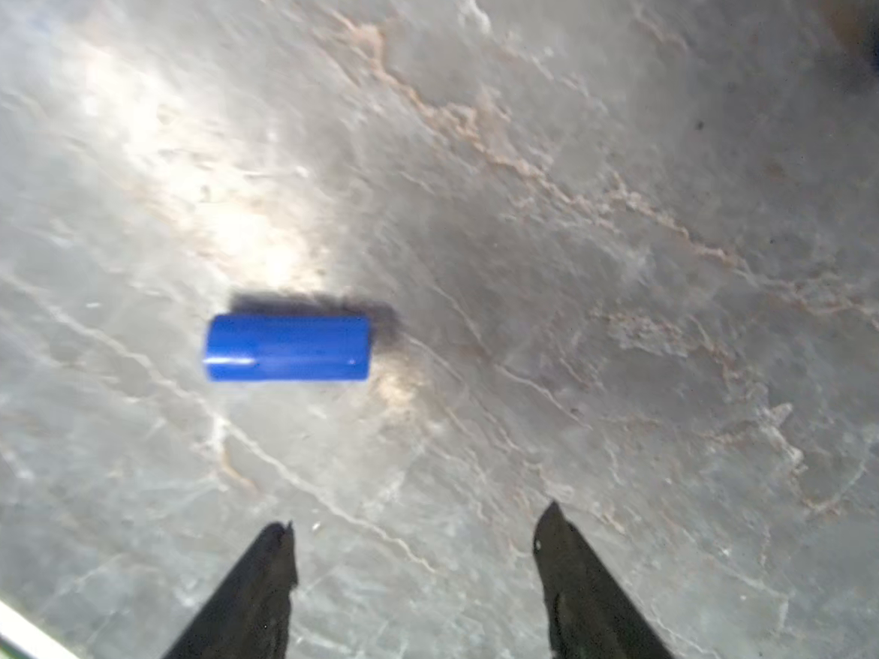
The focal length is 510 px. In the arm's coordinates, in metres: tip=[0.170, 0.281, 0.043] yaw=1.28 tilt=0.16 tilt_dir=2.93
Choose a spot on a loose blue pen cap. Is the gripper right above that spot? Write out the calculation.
Loose blue pen cap: at (287, 348)
Where the gripper would land: (414, 435)
Gap right in the picture ≈ -0.027 m
Gap up in the picture ≈ 0.027 m
Picture right, in the arm's axes = (cos(yaw), sin(yaw)) = (cos(1.28), sin(1.28)) = (0.287, 0.958)
Picture up, in the arm's axes = (-sin(yaw), cos(yaw)) = (-0.958, 0.287)
Move = gap right * picture right + gap up * picture up = -0.027 * (0.287, 0.958) + 0.027 * (-0.958, 0.287) = (-0.034, -0.018) m
Goal = tip + move = (0.170, 0.281) + (-0.034, -0.018) = (0.136, 0.263) m
Distance to move = sqrt((-0.034)^2 + (-0.018)^2) = 0.038 m
Lined up (within 0.02 m)? 0.038 >= 0.02, so no
